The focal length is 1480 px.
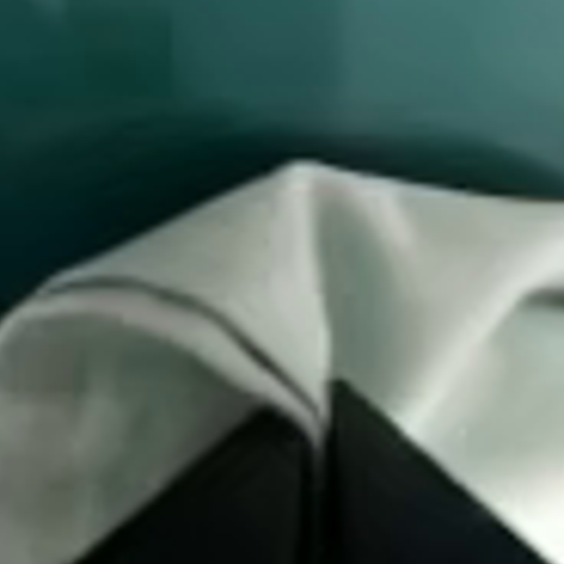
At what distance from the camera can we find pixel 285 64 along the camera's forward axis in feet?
0.588

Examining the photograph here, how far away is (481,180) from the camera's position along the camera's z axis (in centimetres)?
19.2

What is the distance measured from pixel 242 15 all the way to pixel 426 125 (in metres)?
0.029

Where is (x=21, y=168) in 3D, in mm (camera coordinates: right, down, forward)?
(-30, -13, 173)

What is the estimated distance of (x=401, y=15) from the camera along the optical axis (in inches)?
7.19

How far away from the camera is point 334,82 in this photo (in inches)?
7.16

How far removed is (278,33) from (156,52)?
0.015m

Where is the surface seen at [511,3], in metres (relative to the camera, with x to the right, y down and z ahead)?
(0.030, -0.036, 0.188)

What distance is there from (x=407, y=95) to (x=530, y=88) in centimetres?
1.8

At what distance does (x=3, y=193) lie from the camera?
0.173 m

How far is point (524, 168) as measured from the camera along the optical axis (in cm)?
19.4

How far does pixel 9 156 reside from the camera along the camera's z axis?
0.564 feet

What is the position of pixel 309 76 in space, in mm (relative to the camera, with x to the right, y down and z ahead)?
(3, -25, 181)

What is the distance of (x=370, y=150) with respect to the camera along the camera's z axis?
18.6 cm

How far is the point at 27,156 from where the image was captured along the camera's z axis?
6.80 inches
